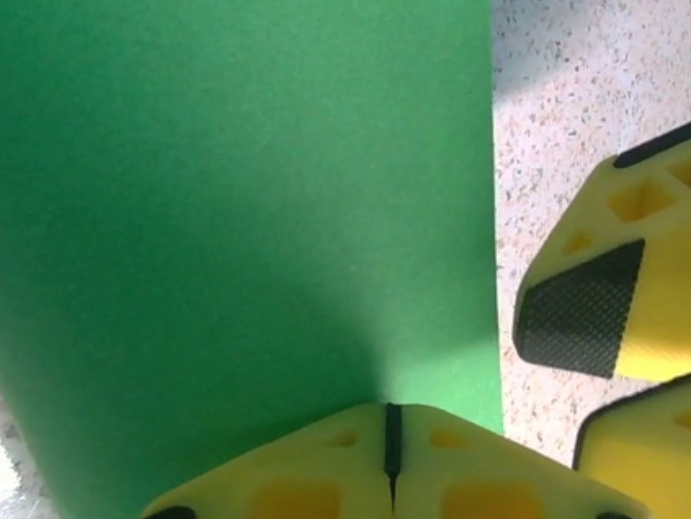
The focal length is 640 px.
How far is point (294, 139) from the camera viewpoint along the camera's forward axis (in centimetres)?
7.1

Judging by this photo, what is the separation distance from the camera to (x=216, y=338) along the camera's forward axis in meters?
0.078

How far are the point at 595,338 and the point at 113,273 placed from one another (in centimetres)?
7.9

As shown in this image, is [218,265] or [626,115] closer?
[218,265]

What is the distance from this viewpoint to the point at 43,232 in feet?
0.228

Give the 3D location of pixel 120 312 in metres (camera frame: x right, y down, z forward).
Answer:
(-0.026, 0.006, 0.075)

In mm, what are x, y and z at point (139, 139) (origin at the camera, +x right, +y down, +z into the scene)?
(-21, -12, 66)

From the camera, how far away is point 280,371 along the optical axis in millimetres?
89

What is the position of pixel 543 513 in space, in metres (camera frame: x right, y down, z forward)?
(0.020, 0.026, 0.066)

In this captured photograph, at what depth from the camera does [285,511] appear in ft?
0.242

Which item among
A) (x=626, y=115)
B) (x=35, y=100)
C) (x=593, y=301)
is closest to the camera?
(x=35, y=100)

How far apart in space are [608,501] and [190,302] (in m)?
0.050

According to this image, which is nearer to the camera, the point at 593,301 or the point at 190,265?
the point at 190,265

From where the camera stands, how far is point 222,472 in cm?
7.3

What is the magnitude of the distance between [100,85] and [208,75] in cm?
1.0

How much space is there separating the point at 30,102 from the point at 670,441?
0.262 feet

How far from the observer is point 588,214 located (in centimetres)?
10.9

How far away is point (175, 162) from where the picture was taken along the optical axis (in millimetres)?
68

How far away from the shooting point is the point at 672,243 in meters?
0.101

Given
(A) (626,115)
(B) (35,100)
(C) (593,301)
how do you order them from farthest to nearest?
(A) (626,115), (C) (593,301), (B) (35,100)

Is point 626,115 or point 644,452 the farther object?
point 626,115

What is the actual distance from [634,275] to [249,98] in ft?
0.233
